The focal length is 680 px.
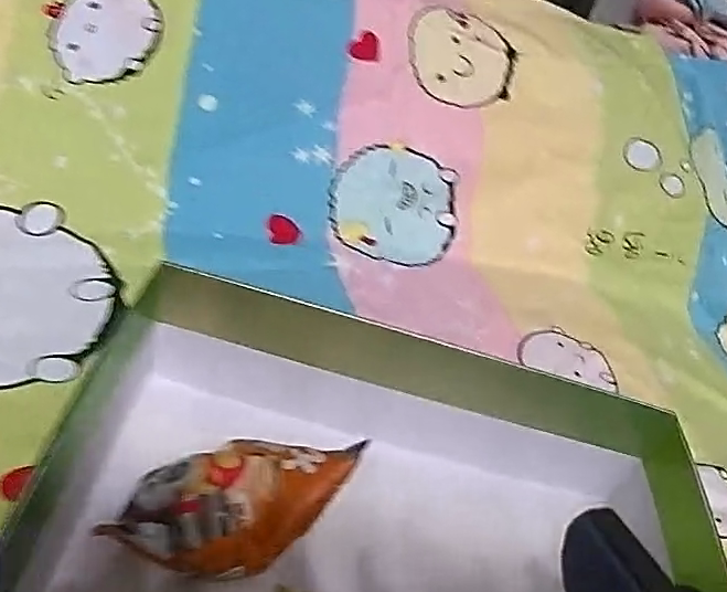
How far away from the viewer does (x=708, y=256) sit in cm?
59.3

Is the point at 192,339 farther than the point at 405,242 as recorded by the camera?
No

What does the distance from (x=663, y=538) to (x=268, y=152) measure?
35.1 cm

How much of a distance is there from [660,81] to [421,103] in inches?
11.11

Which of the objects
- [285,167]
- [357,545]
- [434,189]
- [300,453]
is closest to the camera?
[300,453]

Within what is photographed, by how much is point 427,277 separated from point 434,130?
11.9 cm

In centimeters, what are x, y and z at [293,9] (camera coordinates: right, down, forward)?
(-4.7, -21.1, 46.6)

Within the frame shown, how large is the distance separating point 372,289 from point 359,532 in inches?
7.82

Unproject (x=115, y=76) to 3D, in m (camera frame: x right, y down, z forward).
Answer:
(-0.162, -0.148, 0.412)

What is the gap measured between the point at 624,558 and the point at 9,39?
0.44m

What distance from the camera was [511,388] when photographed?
318 millimetres

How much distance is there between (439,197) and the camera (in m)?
0.52

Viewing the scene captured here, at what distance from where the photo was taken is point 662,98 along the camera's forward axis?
60.3cm

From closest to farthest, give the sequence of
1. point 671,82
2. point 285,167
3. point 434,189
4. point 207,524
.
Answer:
1. point 207,524
2. point 285,167
3. point 434,189
4. point 671,82

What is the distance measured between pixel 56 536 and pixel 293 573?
3.93 inches

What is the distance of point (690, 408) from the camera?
47.1cm

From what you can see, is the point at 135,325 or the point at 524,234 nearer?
the point at 135,325

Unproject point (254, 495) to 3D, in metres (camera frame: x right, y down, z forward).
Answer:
(-0.039, 0.073, 0.238)

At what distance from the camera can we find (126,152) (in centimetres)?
42.2

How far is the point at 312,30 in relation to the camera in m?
0.47

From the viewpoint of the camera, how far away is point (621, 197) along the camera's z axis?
0.57 meters

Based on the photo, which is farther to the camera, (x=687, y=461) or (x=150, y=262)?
(x=150, y=262)

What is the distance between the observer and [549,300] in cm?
51.9
